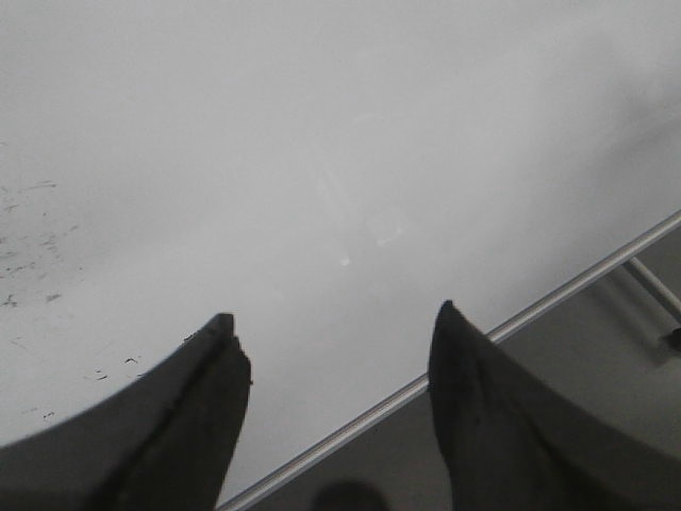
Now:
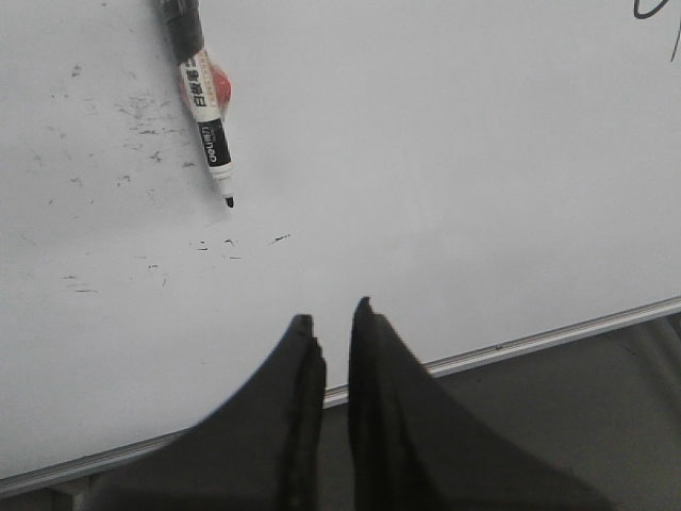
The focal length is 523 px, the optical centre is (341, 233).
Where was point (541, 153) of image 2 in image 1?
[441, 169]
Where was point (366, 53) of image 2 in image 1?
[227, 121]
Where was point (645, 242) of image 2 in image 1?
[561, 222]
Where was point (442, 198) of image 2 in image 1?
[353, 242]
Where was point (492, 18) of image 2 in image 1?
[355, 49]
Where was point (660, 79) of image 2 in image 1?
[540, 64]
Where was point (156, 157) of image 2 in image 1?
[10, 301]
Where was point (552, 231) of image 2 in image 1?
[472, 239]
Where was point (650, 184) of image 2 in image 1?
[554, 168]
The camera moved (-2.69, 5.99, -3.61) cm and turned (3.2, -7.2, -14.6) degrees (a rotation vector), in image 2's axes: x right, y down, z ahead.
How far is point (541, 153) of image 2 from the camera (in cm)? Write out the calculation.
Match in image 1: (441, 169)
Lens distortion: small
Corrected for the turn = (441, 169) rotated by (-3.2, 7.2, 14.6) degrees = (520, 233)
Shift in y = 233 - 153 = 80 px
Pixels from centre = 233 - 233 = 0 px
Depth = (focal length × move down - pixels from centre × move ahead) / shift = (523 × 5.99 - 0 × (-3.61)) / 80 = (3132.77 - 0) / 80 = 3132.77 / 80 = 39.2 cm
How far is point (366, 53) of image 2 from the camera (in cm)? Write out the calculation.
Match in image 1: (227, 121)
Lens distortion: small
Corrected for the turn = (227, 121) rotated by (-3.2, 7.2, 14.6) degrees = (322, 136)
Shift in y = 136 - 53 = 83 px
Pixels from centre = 136 - 233 = -97 px
Depth = (focal length × move down - pixels from centre × move ahead) / shift = (523 × 5.99 - (-97) × (-3.61)) / 83 = (3132.77 - 350.17) / 83 = 2782.6 / 83 = 33.5 cm
